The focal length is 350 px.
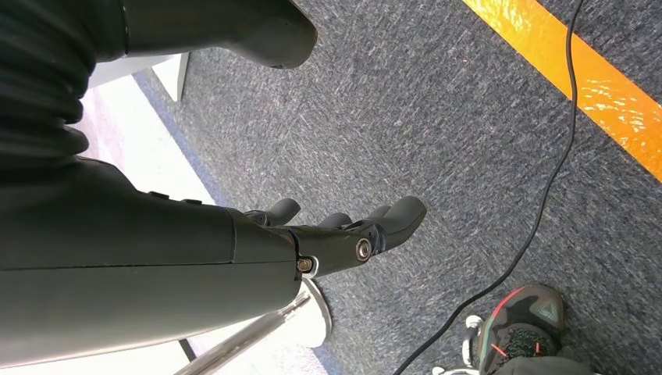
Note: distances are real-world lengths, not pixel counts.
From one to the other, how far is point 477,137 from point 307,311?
2.431 feet

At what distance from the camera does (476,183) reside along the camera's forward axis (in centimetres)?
58.7

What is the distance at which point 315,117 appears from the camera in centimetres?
76.1

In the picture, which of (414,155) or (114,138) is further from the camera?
(114,138)

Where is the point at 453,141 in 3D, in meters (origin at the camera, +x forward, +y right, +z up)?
(0.590, 0.206, 0.075)

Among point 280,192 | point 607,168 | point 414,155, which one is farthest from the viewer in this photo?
point 280,192

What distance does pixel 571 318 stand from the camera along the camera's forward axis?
54.8 centimetres

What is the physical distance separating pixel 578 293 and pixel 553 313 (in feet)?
0.155

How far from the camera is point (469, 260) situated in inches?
25.49

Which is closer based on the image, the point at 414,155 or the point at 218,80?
the point at 414,155

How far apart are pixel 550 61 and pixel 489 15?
107 mm

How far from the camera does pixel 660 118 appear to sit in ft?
1.320

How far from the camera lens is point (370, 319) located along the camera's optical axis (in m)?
0.895

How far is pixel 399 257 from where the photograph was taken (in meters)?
0.760

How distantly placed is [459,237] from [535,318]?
17.4cm

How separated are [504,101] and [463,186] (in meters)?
0.157

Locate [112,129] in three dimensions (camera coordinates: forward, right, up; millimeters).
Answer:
(1492, -940, 244)

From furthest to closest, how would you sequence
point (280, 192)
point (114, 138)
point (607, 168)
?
point (114, 138)
point (280, 192)
point (607, 168)

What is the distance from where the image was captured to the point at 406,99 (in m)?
0.619

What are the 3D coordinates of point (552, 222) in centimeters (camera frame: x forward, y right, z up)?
(52.2, 33.2, -5.4)

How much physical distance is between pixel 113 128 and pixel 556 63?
5.291 ft

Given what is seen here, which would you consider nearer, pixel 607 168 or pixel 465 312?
pixel 607 168

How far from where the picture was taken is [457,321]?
71.5cm
